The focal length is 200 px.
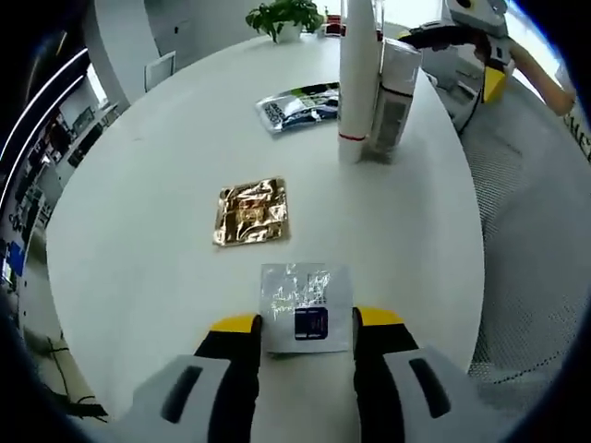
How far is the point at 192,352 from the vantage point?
0.359ft

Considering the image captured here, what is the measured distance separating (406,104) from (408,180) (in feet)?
0.259

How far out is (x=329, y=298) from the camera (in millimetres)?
117

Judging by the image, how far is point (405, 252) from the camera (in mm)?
138

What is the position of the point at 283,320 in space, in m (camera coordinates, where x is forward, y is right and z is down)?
(0.112, -0.010, 0.063)

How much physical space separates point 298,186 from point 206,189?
97 mm

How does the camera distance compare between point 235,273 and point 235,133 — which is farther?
point 235,133

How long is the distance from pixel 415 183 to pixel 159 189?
29.5 cm

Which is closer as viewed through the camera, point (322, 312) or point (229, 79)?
point (322, 312)

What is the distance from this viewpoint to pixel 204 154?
0.217m

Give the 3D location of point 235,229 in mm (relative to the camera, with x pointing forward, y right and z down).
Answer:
(159, -55, 7)

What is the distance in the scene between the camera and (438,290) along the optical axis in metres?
0.119

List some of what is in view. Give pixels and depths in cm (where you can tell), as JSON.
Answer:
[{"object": "potted plant", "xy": [283, 17]}, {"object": "gold sachet", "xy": [251, 211], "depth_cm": 16.6}, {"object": "white pump bottle", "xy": [394, 92], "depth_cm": 11.4}, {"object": "white round table", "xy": [138, 231], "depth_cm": 16.9}, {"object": "dark printed packet", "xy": [300, 104], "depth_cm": 24.7}, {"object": "tall white tube", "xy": [356, 78], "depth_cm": 10.6}]

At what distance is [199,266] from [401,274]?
163 mm

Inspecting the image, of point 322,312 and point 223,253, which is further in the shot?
point 223,253

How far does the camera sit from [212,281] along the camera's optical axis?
0.139 meters

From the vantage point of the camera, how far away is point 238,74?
0.387 metres

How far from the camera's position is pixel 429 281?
124 mm
